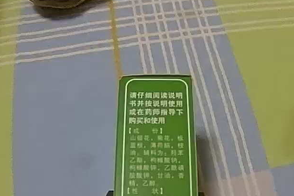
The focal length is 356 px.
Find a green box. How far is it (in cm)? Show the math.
Location: (153, 173)
Endpoints: (114, 186), (197, 186)
Size in pixels = 197 - 114 = 83 px
Real size ≈ 2.6 cm
Distance from the camera = focal length × real size / size in pixels = 356 × 2.6 / 83 = 11.2 cm
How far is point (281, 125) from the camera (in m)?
0.198
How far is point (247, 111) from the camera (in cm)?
20.2
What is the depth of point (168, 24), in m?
0.229
